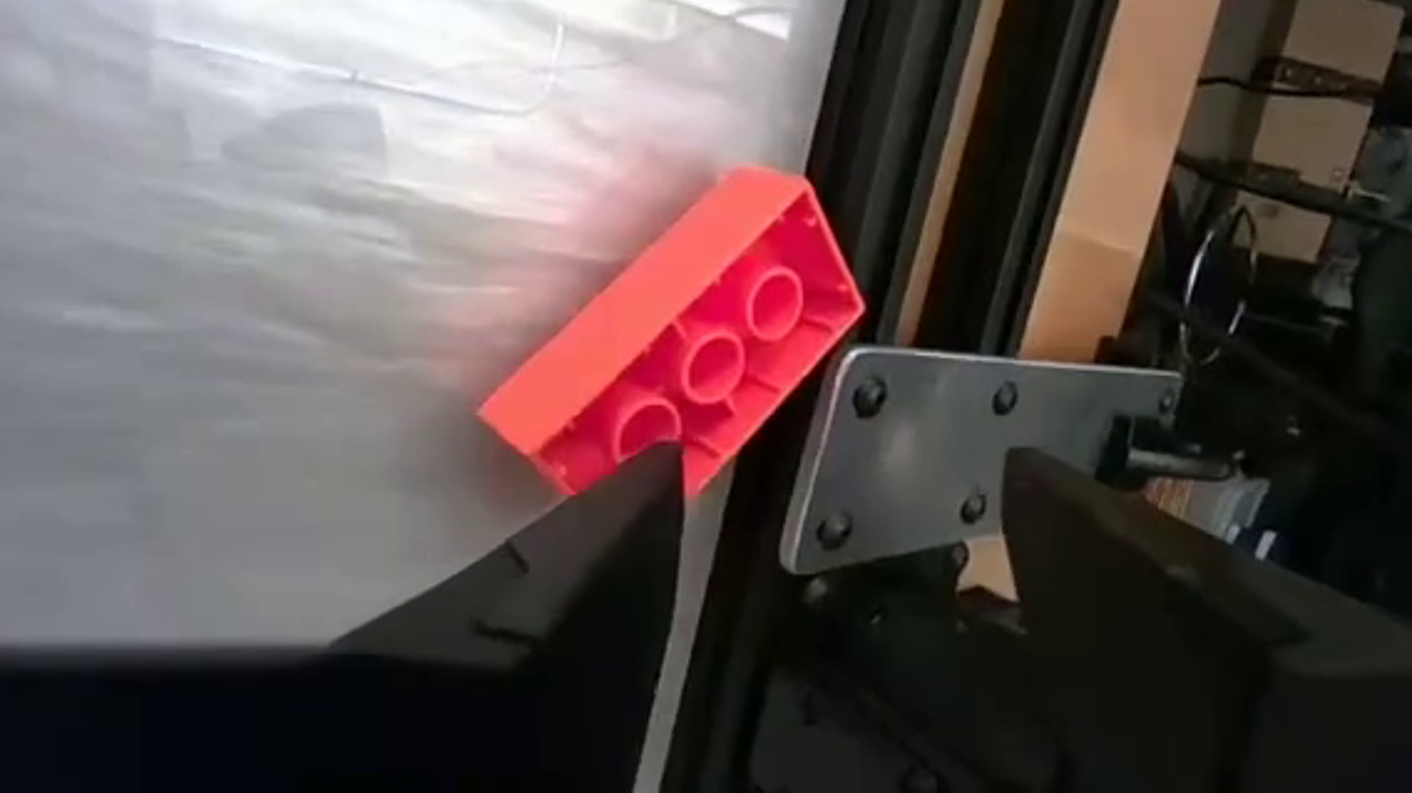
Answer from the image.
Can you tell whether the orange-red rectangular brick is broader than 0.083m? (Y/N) N
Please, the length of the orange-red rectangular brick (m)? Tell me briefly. Probably 0.067m.
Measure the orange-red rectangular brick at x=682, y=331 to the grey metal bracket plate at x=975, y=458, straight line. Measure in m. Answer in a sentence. My estimate is 0.107m.
